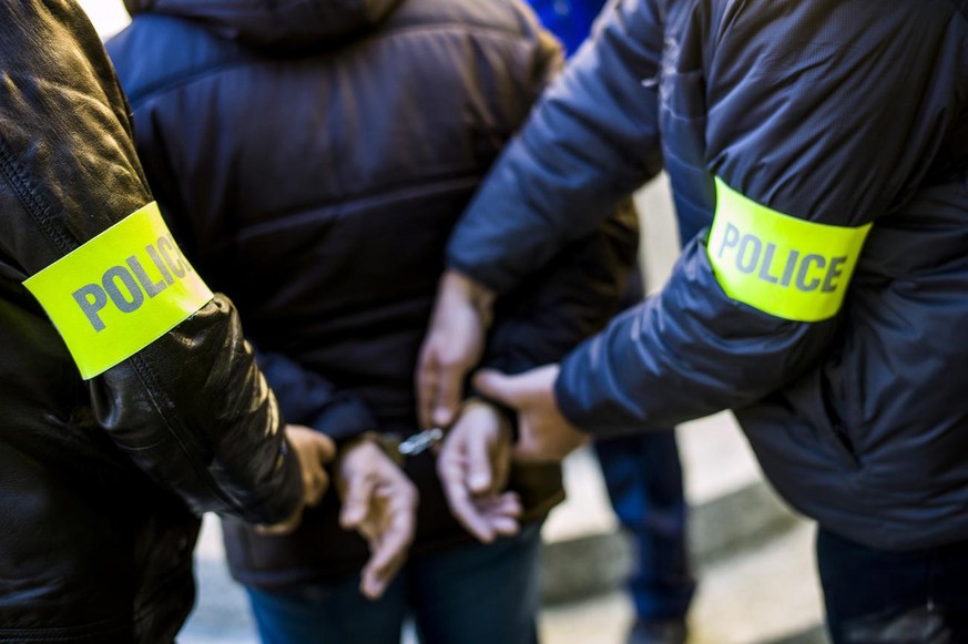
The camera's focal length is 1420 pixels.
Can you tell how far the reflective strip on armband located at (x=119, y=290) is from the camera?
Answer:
Around 127.9 cm
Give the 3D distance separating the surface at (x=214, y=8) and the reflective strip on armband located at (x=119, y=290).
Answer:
Around 43.5 cm
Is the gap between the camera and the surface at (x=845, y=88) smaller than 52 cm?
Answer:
No
